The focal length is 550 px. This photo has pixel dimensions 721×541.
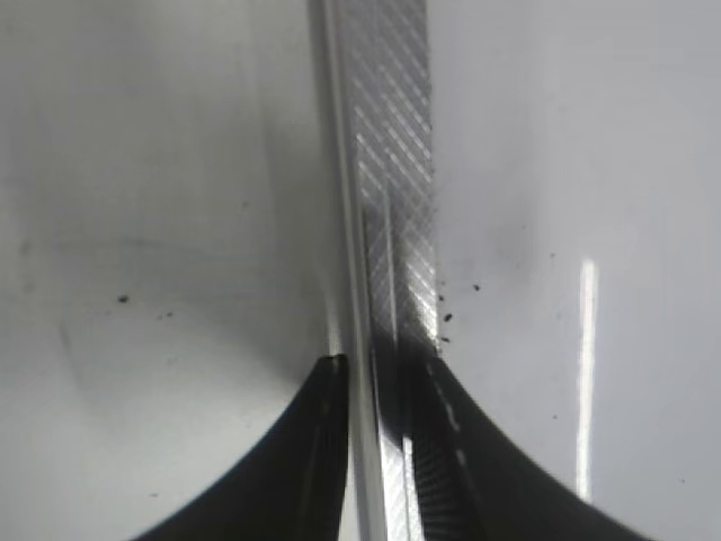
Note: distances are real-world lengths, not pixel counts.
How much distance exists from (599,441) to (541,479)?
8.8 centimetres

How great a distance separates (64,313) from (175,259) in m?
0.024

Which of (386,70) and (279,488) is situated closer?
(279,488)

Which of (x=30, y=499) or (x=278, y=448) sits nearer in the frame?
(x=278, y=448)

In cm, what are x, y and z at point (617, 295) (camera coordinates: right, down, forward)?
(6.3, 1.1, 13.8)

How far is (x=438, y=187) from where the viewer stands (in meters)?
0.118

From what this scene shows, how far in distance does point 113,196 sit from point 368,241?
4.9cm

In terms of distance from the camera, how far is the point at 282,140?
0.107 metres

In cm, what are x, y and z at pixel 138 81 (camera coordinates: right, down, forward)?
(-4.0, -3.1, 10.1)

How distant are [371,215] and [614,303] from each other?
72mm

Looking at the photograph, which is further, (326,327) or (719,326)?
(719,326)

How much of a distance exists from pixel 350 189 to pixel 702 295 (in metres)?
0.100

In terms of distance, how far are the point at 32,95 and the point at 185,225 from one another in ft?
0.112

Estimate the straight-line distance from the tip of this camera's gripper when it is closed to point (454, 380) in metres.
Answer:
0.024

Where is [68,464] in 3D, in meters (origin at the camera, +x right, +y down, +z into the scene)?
(-0.062, 0.045, 0.120)

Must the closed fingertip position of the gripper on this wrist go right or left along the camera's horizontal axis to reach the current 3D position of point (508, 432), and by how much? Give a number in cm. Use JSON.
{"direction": "right", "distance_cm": 3.5}

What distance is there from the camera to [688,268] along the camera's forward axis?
0.462 feet

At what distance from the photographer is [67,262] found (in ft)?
0.353

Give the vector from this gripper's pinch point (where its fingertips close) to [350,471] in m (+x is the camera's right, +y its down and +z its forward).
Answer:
(-0.005, 0.017, 0.013)

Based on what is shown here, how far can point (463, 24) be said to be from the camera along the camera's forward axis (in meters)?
0.110

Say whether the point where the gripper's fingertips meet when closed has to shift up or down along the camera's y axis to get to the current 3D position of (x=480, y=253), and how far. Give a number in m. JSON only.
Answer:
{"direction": "up", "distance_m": 0.035}

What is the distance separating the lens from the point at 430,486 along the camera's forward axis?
0.304ft

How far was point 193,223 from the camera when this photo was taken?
0.110 metres

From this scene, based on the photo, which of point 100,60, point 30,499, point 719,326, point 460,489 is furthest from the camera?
point 719,326

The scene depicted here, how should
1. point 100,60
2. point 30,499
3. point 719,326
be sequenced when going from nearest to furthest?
point 100,60, point 30,499, point 719,326

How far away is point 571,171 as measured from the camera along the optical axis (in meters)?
0.125

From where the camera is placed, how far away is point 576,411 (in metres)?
0.145
